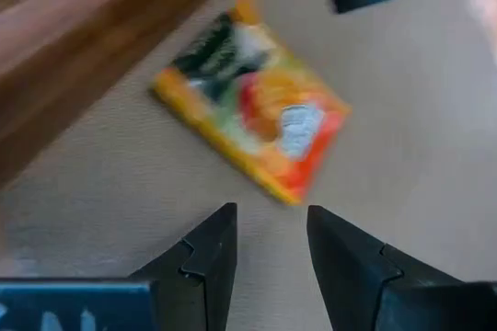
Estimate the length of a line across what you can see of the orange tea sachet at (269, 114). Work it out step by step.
Actual size ≈ 7.6 cm
Edge pixels: (195, 38), (318, 165)
Size in the image = √((318 - 195)² + (165 - 38)²) = 177 px
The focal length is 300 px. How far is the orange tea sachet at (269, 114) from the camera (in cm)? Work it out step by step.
Depth = focal length · actual size / size in the image = 300 · 7.6 / 177 = 12.9 cm
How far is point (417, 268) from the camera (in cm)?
6.3
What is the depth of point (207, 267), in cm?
6.2
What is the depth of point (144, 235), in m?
0.103
